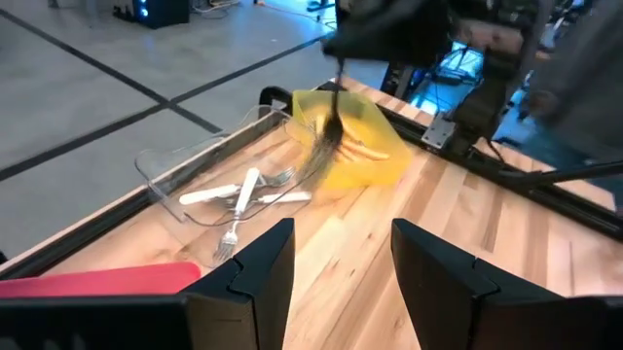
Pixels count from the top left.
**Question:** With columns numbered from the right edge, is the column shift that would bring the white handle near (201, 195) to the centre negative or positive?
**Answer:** negative

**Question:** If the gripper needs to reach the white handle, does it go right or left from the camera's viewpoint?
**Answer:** left

